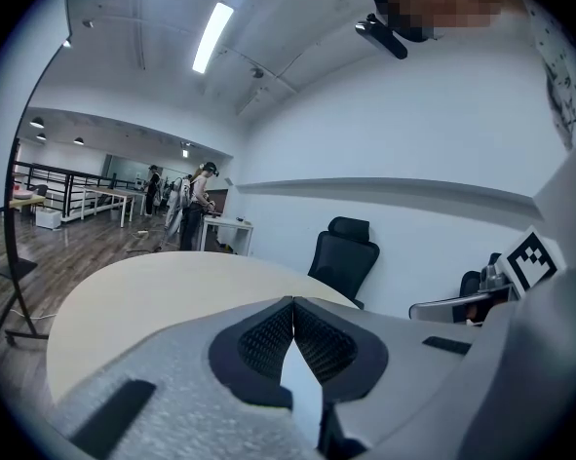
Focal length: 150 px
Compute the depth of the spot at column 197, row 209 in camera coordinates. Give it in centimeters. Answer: The depth is 200.4 cm.
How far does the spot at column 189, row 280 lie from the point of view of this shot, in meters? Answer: 0.472 m, roughly.
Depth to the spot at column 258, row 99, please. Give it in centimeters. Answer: About 210.3 cm from the camera.
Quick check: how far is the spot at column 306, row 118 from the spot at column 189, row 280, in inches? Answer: approx 77.2 in
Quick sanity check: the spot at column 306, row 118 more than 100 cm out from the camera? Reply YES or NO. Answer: YES
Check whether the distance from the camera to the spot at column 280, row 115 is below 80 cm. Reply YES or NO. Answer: NO
